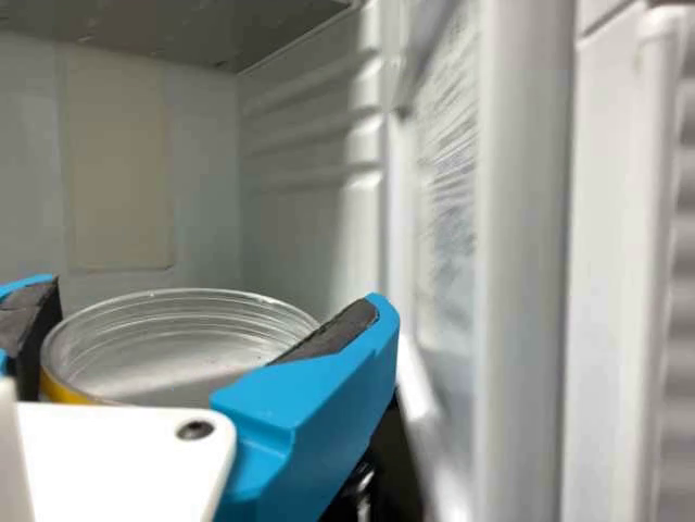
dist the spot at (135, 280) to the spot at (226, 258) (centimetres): 11
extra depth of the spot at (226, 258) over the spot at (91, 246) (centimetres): 8
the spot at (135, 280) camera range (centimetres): 55
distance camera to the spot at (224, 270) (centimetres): 60
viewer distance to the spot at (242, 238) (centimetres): 60
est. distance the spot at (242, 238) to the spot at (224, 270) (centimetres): 4
